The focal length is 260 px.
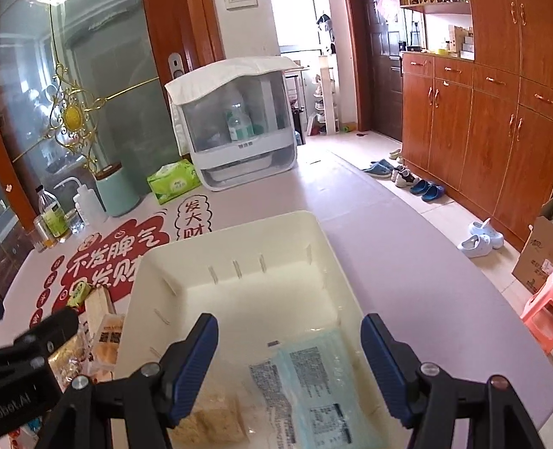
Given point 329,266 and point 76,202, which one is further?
point 76,202

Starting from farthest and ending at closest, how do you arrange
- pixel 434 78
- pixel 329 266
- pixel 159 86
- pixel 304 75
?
pixel 304 75 > pixel 434 78 > pixel 159 86 > pixel 329 266

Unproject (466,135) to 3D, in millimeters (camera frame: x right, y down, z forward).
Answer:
(1178, -598, 1251)

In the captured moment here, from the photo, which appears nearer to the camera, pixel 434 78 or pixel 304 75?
pixel 434 78

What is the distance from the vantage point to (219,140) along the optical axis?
536 mm

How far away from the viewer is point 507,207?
3.546 ft

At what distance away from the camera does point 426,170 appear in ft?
5.675

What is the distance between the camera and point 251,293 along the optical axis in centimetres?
33.4

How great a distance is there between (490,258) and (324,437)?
1.481 meters

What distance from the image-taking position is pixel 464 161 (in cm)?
133.8

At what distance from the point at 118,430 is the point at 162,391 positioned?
0.171 m

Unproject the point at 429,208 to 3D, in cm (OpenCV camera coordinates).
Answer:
(101.1, -12.5, 151.7)

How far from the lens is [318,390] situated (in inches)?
7.57

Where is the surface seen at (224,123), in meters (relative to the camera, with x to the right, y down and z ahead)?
(-0.112, -0.220, 0.528)

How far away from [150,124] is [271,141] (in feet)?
1.214

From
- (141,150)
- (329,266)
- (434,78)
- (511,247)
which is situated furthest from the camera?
(434,78)

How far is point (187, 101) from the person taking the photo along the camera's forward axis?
1.459ft

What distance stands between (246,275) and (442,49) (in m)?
1.869

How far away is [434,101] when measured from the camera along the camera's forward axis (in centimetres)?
141.1

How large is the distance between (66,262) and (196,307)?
462mm

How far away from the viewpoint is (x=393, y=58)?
209.0 centimetres

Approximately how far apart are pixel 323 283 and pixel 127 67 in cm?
71.7

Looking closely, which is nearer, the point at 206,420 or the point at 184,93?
the point at 206,420
